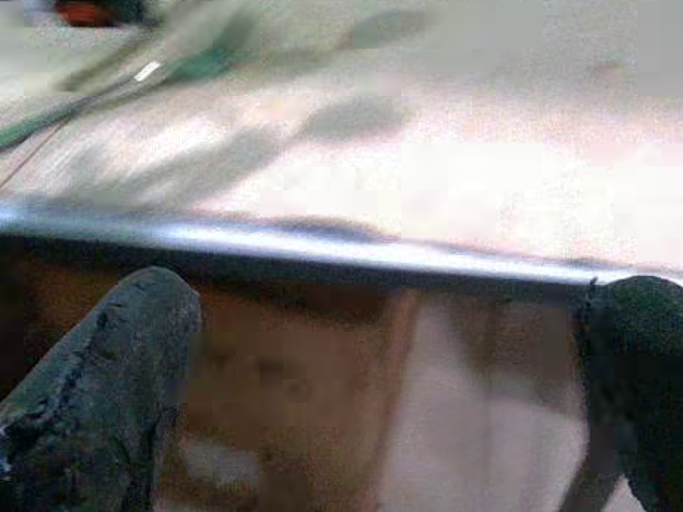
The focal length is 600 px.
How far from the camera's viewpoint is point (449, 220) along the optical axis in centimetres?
25.7

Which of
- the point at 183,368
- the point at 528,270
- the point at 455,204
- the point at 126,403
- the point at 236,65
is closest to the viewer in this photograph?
the point at 126,403

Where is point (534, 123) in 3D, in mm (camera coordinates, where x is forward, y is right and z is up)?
(309, 101, 69)

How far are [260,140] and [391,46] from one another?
12.6 centimetres

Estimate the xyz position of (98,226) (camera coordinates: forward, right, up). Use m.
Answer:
(0.264, -0.107, 0.013)

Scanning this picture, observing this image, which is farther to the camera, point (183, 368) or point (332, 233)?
point (332, 233)

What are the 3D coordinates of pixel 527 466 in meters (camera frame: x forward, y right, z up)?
(0.844, 0.265, -0.301)

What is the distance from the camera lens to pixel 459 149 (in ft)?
0.965

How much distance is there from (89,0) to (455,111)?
0.182 metres

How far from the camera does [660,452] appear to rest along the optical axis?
0.077 metres

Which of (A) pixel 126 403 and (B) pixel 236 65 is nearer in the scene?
(A) pixel 126 403

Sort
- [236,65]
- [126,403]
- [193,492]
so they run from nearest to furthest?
[126,403], [236,65], [193,492]

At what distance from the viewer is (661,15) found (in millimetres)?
395

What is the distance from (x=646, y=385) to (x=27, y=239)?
0.847ft

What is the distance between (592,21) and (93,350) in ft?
1.353

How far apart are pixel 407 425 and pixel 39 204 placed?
72.1 cm

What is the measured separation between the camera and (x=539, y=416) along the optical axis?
888 millimetres

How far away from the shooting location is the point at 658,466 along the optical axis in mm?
77

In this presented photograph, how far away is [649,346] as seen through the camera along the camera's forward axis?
7.8cm

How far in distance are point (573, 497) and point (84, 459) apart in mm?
474

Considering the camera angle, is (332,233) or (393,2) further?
(393,2)

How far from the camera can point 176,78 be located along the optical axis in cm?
36.0

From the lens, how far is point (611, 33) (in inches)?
14.94
